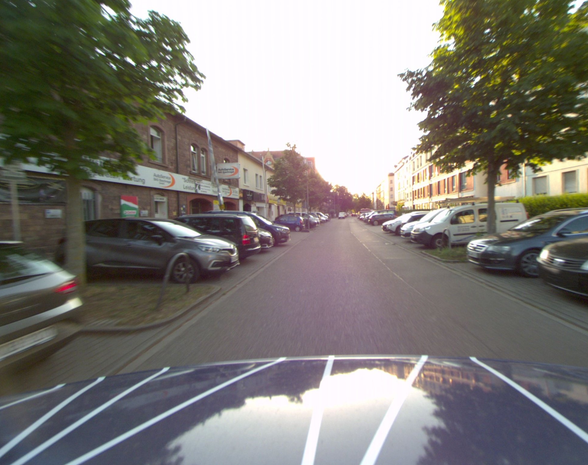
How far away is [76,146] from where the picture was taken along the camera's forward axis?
15.8 feet

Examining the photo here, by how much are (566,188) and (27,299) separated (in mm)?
27194

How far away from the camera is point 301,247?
1516cm

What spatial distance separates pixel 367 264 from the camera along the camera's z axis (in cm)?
896

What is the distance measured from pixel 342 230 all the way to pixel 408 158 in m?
51.5

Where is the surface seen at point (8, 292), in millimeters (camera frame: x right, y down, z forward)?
(-2725, 565, 3138)

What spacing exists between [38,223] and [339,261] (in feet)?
33.9

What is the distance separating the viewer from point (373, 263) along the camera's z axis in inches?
358

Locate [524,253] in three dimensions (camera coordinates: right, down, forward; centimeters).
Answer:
(510, 48, 547)

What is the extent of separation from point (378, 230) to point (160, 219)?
55.4 ft

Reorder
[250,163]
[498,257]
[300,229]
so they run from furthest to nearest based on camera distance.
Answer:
[250,163]
[300,229]
[498,257]

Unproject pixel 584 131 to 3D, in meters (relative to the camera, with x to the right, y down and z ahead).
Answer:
(7.48, -2.58, 5.98)

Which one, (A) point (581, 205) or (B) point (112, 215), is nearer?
(A) point (581, 205)

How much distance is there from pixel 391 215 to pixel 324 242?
19.6 metres

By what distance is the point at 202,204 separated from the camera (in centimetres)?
2253

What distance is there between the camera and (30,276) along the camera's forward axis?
323 centimetres

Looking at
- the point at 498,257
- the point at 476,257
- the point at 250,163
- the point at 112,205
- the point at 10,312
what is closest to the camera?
the point at 10,312

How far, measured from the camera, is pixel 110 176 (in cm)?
631

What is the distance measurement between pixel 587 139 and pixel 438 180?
42.0 meters

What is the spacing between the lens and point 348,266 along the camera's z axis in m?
8.76

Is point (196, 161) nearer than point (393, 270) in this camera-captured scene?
No

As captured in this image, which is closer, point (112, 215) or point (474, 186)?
point (112, 215)

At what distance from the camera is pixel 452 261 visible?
26.7ft
